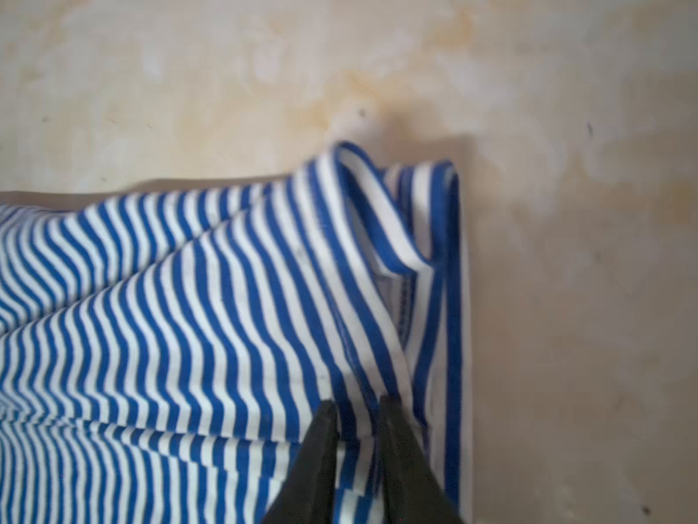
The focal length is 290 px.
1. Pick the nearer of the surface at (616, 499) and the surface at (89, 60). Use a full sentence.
The surface at (616, 499) and the surface at (89, 60) differ in depth, and the closer of them is the surface at (616, 499).
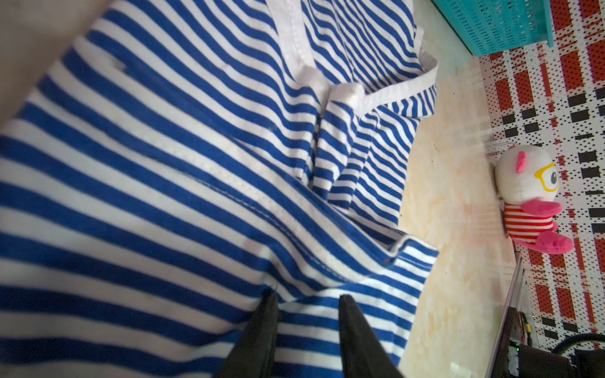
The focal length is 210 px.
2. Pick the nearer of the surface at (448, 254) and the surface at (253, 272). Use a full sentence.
The surface at (448, 254) and the surface at (253, 272) differ in depth, and the closer of them is the surface at (253, 272).
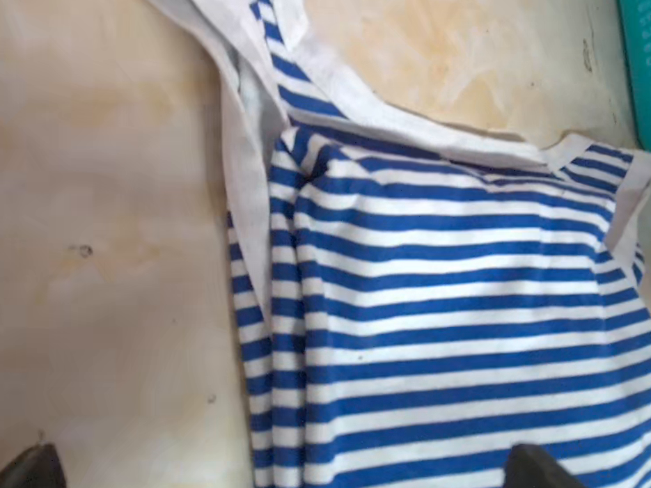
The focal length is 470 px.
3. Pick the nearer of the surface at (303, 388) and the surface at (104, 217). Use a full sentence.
The surface at (303, 388) and the surface at (104, 217) differ in depth, and the closer of them is the surface at (104, 217).
